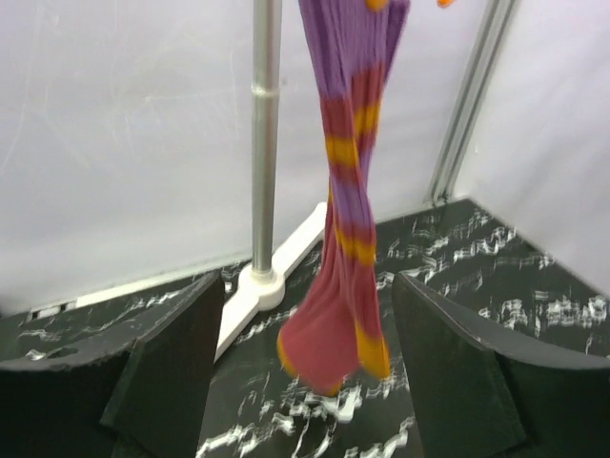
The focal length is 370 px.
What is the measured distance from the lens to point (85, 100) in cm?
37.9

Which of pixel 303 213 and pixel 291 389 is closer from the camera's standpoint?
pixel 291 389

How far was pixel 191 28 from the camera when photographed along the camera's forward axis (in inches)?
15.07

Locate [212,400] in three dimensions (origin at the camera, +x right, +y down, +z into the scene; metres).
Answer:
(-0.096, 0.165, 0.367)

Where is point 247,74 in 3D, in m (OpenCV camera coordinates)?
(-0.072, -0.185, 0.435)

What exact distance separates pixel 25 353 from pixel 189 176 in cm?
26.2

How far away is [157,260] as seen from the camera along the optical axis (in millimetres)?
530

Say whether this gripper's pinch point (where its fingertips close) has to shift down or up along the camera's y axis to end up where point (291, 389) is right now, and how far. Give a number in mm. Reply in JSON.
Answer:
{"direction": "down", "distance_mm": 141}

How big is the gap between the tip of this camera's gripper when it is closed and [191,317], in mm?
52

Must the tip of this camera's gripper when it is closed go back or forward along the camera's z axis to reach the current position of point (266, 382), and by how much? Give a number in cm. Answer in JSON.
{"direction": "forward", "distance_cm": 23.6}

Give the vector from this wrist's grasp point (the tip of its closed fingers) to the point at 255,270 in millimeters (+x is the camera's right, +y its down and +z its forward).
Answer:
(-61, 25, 293)

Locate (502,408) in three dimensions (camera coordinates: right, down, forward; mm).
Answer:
(33, 30, 63)

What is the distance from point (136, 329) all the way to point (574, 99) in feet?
1.963

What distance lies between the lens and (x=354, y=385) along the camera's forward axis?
1.275 feet

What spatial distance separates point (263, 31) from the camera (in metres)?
0.279

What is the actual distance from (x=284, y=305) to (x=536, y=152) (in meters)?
0.438

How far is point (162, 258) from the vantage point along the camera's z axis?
0.530m

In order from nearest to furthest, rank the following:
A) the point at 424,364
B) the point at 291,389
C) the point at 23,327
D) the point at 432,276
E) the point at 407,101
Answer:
the point at 424,364, the point at 291,389, the point at 23,327, the point at 432,276, the point at 407,101

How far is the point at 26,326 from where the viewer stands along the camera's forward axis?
16.35 inches

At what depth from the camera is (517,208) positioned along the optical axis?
0.608 metres

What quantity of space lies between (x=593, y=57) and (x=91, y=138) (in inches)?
23.89

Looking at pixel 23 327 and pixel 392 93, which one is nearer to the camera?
pixel 23 327

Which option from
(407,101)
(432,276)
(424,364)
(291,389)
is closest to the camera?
(424,364)

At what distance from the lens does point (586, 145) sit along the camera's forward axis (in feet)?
1.613

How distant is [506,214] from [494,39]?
274 millimetres

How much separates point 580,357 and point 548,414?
0.063 ft

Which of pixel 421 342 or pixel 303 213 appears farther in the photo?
pixel 303 213
